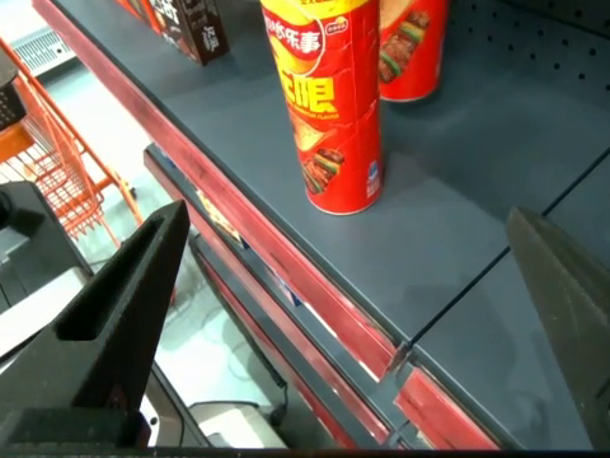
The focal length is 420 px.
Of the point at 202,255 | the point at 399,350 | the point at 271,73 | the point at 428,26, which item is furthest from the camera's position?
the point at 202,255

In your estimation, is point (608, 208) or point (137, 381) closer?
point (137, 381)

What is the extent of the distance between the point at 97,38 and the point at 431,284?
0.538m

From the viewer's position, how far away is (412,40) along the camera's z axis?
0.338 metres

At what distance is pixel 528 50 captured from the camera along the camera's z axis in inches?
15.54

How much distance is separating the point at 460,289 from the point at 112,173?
4.611ft

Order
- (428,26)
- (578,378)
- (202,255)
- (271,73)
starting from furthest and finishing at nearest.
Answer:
(202,255), (271,73), (428,26), (578,378)

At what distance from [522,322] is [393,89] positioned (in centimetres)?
22.5

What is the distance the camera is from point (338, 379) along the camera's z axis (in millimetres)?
721

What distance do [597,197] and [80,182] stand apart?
113.2 cm

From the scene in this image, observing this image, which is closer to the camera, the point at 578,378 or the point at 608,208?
the point at 578,378

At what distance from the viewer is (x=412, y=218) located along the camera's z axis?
33.5 centimetres

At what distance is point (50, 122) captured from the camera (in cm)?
100.1

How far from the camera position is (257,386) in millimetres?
1260

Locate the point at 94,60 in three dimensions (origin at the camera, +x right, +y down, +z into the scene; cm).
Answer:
(-27.8, -22.4, 56.5)

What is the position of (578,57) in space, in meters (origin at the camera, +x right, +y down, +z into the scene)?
(0.244, -0.152, 0.360)

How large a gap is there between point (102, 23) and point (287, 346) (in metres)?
0.782

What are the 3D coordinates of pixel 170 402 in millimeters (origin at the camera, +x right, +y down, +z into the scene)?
(-129, 168, 409)

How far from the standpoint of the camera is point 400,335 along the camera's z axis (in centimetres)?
28.3

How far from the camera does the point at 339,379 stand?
0.718 meters

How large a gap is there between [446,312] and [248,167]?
224 mm

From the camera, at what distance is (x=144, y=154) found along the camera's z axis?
1105mm

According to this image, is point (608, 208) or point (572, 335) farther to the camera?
point (608, 208)
